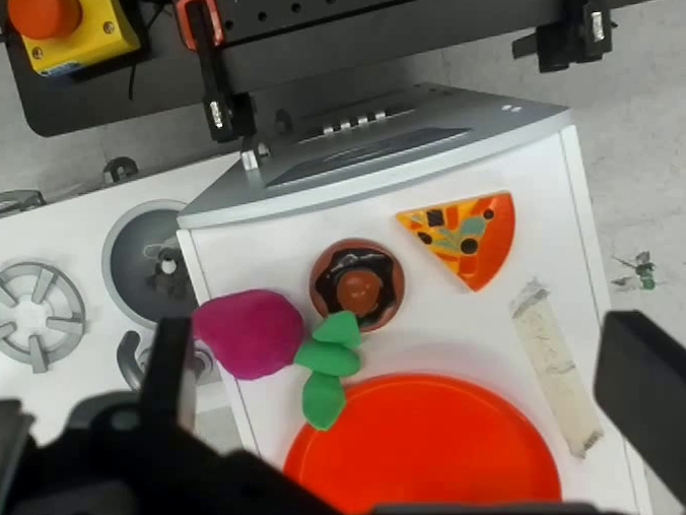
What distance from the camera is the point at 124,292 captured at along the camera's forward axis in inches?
35.14

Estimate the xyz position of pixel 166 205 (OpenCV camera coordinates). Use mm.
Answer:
(-208, -61, 862)

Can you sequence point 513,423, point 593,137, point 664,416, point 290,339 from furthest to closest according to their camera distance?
point 593,137 > point 513,423 > point 290,339 > point 664,416

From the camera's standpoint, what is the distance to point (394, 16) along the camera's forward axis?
0.546 meters

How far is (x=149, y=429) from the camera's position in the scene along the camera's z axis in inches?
4.33

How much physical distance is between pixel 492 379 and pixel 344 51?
0.843 ft

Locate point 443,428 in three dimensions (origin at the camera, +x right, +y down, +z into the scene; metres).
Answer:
(0.066, 0.114, 0.505)

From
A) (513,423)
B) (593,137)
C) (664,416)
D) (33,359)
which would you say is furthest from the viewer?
(593,137)

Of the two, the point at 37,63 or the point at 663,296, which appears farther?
the point at 663,296

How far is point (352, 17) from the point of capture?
547 mm

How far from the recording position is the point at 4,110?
1281mm

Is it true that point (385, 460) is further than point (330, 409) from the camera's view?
Yes

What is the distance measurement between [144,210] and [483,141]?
541 mm

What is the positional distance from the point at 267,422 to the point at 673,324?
1.010 meters

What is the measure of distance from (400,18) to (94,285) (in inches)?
20.69

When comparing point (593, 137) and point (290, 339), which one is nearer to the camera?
point (290, 339)

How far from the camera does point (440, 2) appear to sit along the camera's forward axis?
54.2 cm

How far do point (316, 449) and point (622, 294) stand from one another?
934 millimetres

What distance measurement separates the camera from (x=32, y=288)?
87.7cm

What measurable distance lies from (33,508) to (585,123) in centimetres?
123.4

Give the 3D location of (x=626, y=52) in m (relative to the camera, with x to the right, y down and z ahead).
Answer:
(0.435, -0.318, 1.210)

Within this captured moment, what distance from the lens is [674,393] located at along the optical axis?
0.460 feet

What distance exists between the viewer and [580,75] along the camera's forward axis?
121.7cm
